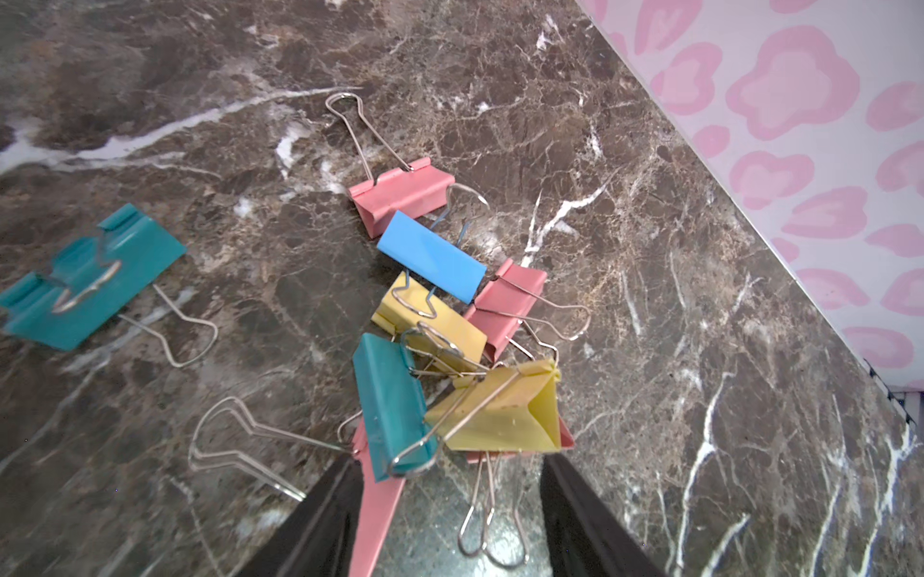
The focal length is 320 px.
A list of the two items meant to run from right to left was accidentally written left to right. Which item heads that mistaken list, the blue binder clip at pixel (136,245) or the yellow binder clip at pixel (409,299)?
Answer:
the blue binder clip
If you widened the canvas to add room next to the blue binder clip at pixel (136,245) on the side away from the yellow binder clip at pixel (409,299), which edge would you extend, right or left?
Answer:
left
